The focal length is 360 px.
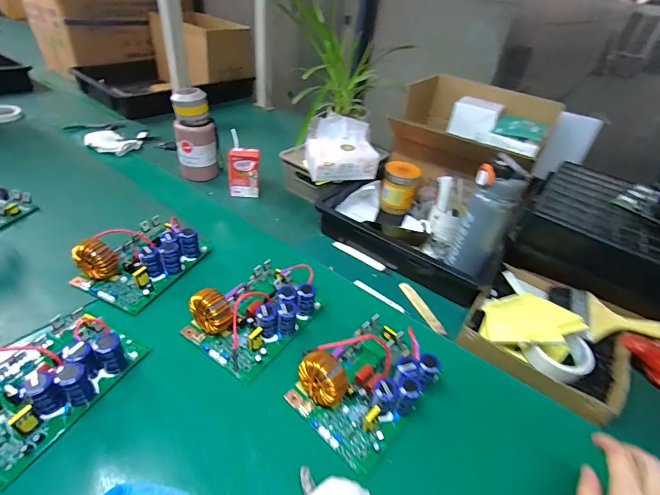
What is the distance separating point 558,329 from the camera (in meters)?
0.528

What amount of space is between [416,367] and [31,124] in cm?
135.8

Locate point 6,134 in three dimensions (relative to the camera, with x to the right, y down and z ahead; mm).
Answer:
(-940, -330, 1034)

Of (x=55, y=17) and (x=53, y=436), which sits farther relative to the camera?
(x=55, y=17)

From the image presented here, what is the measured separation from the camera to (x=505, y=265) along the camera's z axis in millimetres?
705

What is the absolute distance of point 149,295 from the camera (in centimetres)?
57.9

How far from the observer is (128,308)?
558 millimetres

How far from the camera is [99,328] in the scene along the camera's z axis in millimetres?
504

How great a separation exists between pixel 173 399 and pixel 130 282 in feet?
0.743

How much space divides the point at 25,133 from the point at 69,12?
2.044 ft

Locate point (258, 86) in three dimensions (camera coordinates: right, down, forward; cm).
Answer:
(-28.1, -63.2, 139.5)

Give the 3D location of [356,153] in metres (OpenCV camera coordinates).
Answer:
(0.057, -0.205, 0.774)

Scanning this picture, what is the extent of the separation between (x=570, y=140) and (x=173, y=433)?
3.335ft

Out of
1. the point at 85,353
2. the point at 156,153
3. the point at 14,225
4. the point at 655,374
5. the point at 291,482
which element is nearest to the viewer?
the point at 291,482

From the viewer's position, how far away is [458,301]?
2.181 ft

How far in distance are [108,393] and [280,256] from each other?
1.198ft

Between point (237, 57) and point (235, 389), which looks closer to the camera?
point (235, 389)

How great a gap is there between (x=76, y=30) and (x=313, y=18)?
3.699 feet

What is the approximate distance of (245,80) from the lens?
147.0cm

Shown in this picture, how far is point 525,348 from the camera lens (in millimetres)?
533

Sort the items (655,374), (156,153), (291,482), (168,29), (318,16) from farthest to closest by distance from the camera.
(168,29)
(156,153)
(318,16)
(655,374)
(291,482)

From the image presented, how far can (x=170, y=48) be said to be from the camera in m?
1.351

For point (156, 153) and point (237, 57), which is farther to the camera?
point (237, 57)
